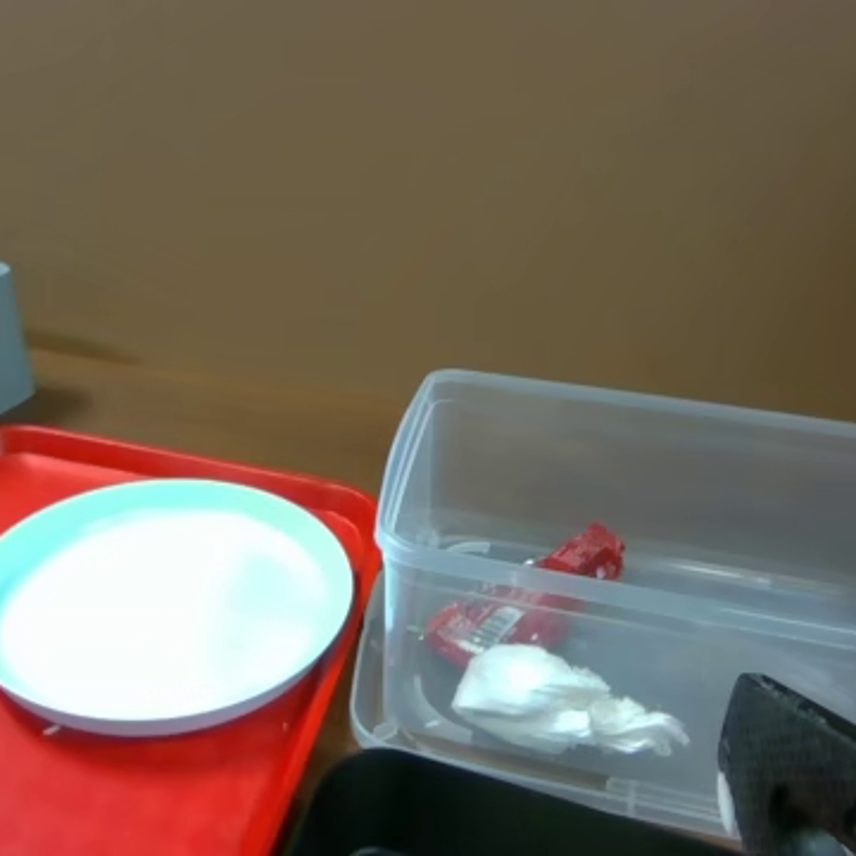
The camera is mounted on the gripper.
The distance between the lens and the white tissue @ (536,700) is 29.5 centimeters.
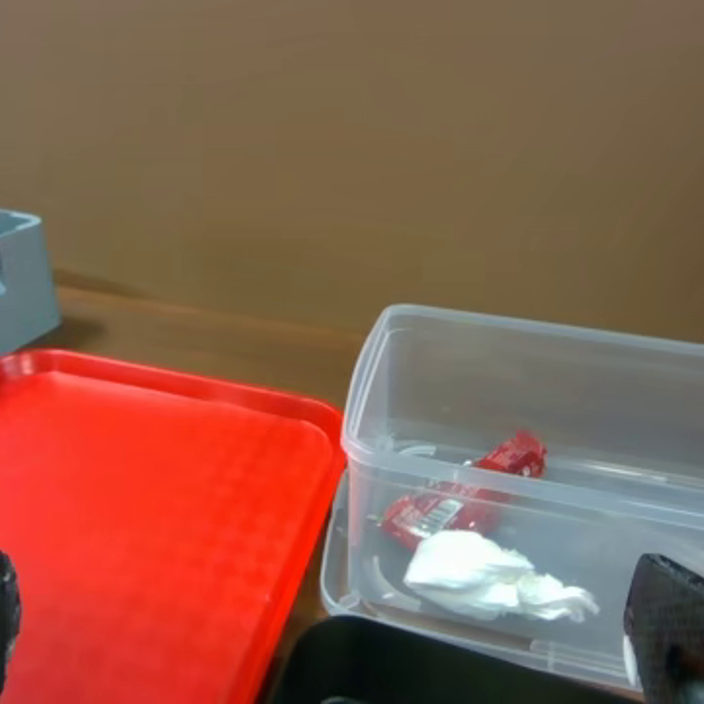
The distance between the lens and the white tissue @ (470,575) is 29.4 centimeters.
